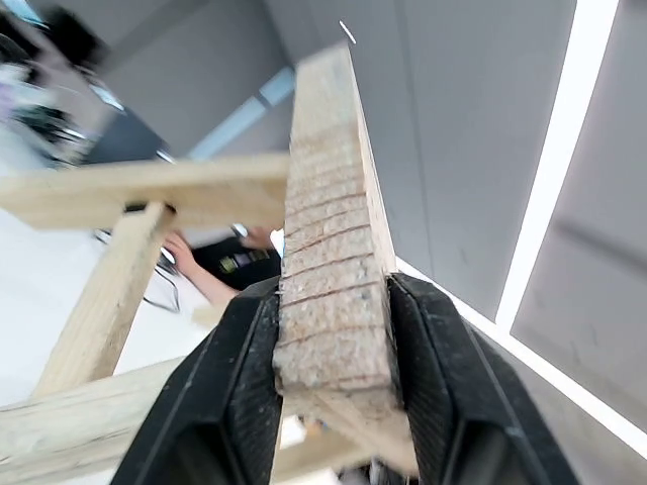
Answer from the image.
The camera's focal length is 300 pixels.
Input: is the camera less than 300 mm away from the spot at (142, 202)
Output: yes
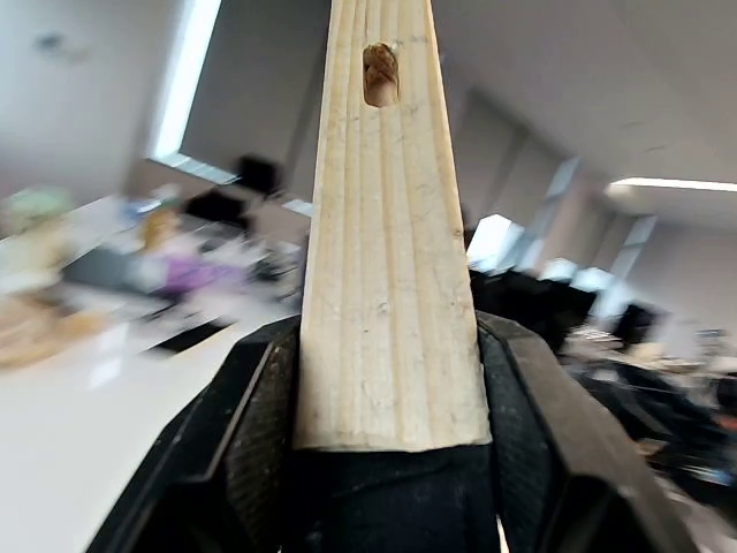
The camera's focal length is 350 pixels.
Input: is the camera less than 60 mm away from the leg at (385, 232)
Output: no
